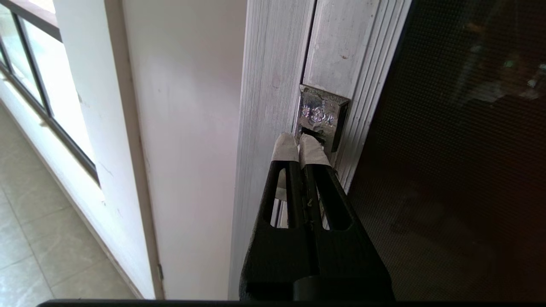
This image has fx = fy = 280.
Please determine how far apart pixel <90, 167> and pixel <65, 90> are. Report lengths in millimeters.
The distance is about 405mm.

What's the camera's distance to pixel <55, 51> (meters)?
Close to 1.220m.

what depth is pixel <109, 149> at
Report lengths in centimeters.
Close to 93.6cm.

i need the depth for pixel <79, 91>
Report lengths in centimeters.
It's 94.3cm away.

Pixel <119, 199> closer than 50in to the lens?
Yes.

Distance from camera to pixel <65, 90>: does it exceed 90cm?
Yes.

